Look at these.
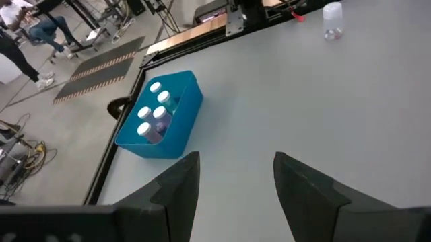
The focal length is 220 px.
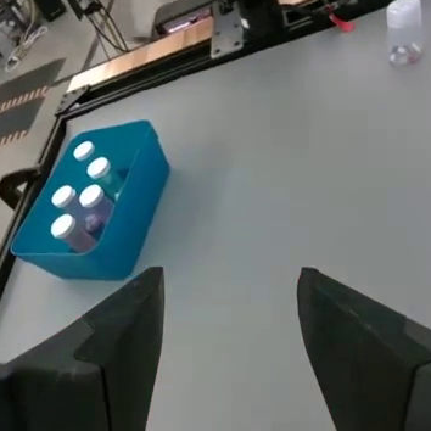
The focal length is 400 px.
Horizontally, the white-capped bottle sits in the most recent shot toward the right.
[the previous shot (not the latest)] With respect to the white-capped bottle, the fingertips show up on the left side of the frame.
